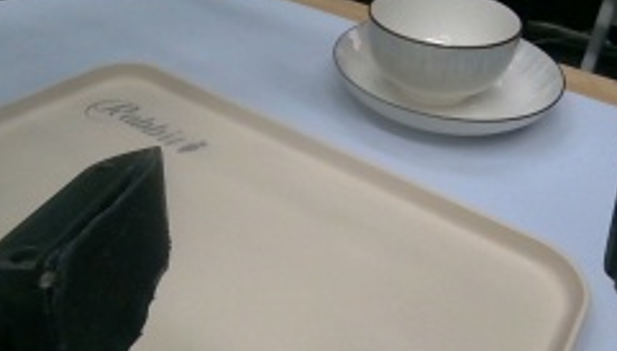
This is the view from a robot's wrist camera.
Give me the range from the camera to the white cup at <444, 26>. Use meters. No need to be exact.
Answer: roughly 0.44 meters
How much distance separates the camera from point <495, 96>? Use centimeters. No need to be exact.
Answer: roughly 43 centimeters
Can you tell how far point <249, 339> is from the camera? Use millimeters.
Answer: roughly 259 millimeters
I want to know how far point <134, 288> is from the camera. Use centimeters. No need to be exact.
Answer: roughly 8 centimeters
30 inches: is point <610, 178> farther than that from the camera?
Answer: no
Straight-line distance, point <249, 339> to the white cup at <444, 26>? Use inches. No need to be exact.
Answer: roughly 12 inches
